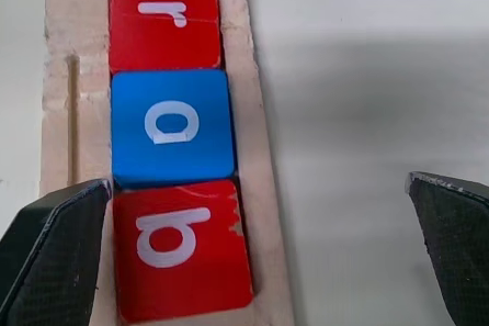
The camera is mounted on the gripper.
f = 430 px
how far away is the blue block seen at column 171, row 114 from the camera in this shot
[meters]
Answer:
around 0.118 m
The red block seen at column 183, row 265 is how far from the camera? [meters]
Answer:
around 0.104 m
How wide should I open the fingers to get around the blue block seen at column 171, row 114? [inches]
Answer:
around 1.3 in
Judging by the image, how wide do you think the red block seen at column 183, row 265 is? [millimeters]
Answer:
around 32 mm
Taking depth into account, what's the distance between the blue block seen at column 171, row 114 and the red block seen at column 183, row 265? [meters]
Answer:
around 0.040 m
